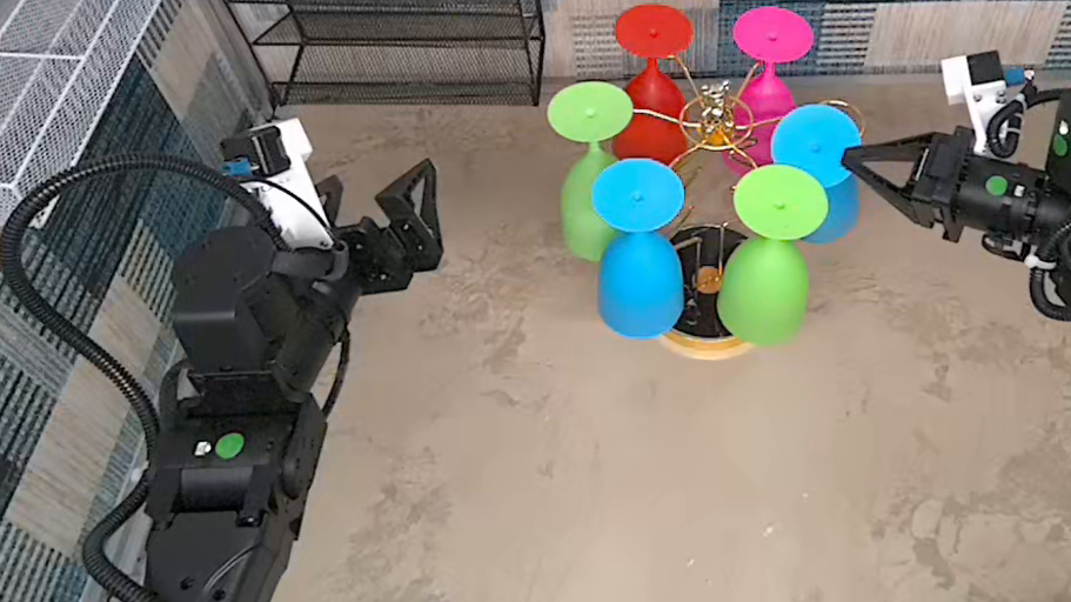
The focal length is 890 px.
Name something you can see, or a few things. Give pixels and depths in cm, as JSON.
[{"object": "gold wine glass rack", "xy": [703, 252], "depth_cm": 94.3}]
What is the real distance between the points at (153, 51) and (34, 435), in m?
0.425
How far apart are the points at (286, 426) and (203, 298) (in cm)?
8.9
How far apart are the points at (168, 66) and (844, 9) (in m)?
0.835
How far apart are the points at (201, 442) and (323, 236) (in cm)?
15.8
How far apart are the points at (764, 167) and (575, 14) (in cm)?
51.9
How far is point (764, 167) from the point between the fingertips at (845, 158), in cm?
6.8
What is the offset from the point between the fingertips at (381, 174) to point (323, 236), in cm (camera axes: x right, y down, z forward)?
-1.1, 4.3, -9.2
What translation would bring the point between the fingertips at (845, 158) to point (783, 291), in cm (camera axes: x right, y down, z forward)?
-4.8, 11.5, 2.6
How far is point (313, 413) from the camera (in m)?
0.541
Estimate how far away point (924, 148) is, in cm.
70.1
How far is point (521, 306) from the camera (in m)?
1.013
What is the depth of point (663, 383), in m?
0.959
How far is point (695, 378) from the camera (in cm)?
96.2
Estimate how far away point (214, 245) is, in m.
0.523
